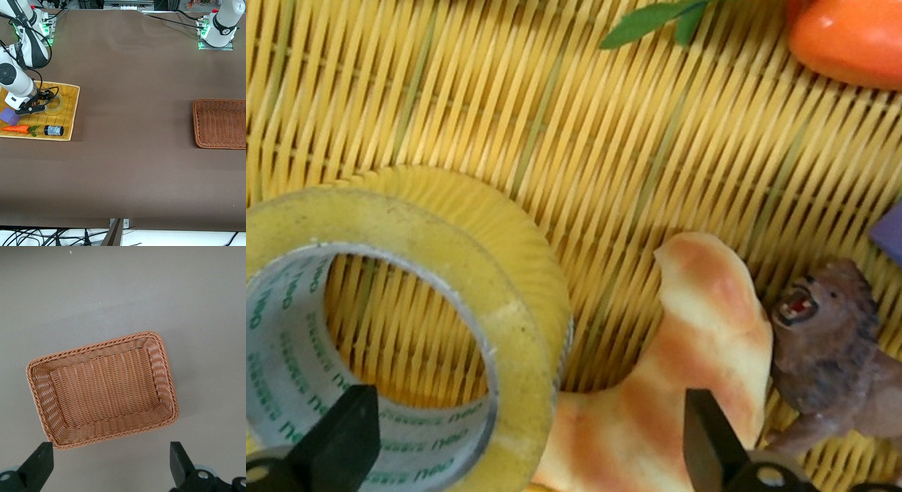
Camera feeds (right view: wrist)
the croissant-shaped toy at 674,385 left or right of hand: Right
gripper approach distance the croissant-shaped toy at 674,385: 1.4 centimetres
